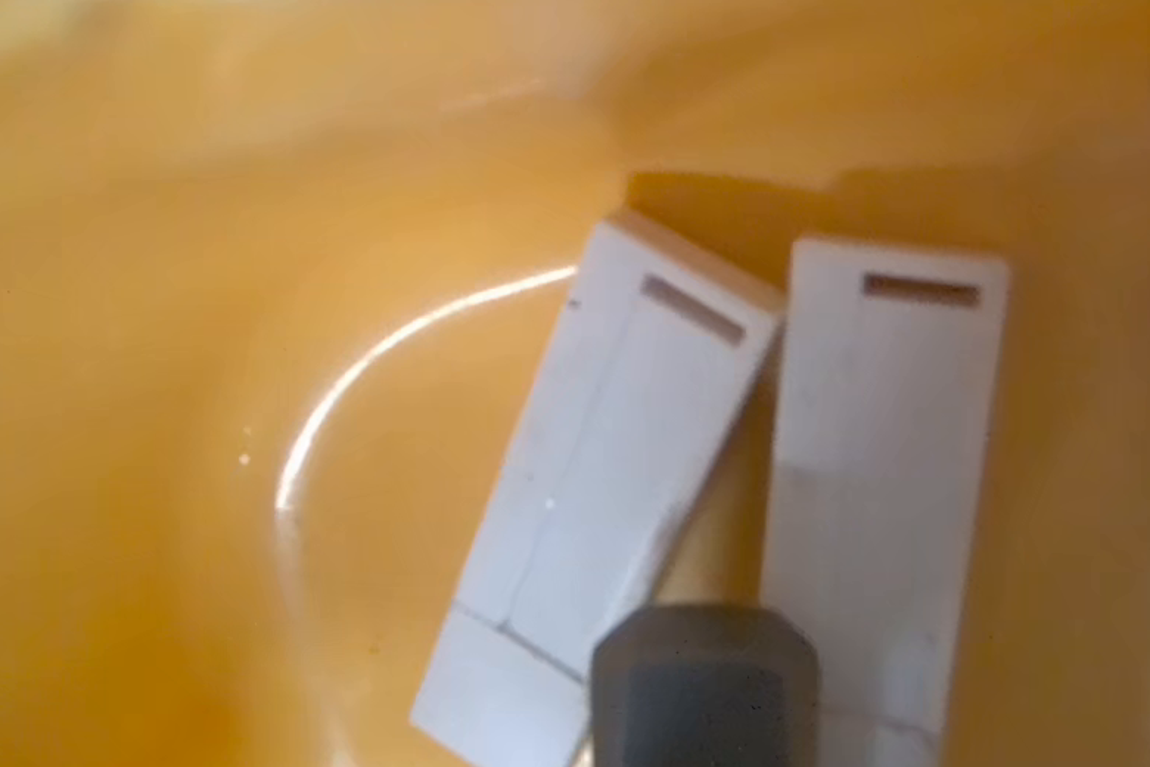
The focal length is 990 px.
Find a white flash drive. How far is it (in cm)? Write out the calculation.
Position in the image: (662, 335)
Opposite edges: (459, 754), (701, 250)
Apparent size = √((701 − 459)² + (754 − 250)²) = 559 px
True size ≈ 5.5 cm
Depth = focal length × true size ÷ apparent size = 990 × 5.5 ÷ 559 = 9.7 cm
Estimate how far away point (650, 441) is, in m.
0.092
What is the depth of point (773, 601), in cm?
9.0
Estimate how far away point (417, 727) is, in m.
0.115
